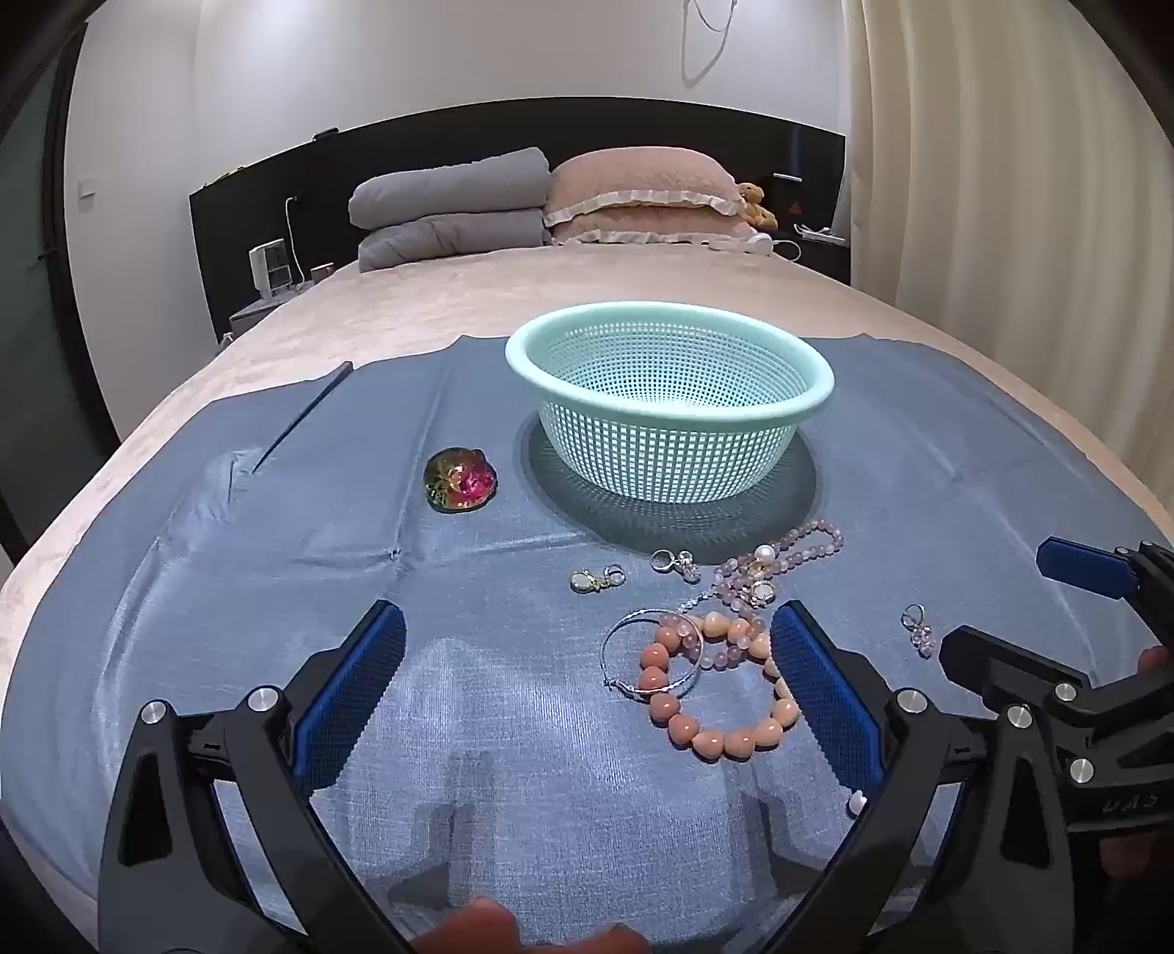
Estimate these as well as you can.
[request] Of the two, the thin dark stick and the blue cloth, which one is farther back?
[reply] thin dark stick
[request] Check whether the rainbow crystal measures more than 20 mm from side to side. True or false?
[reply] true
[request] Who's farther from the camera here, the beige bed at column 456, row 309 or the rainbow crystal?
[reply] beige bed
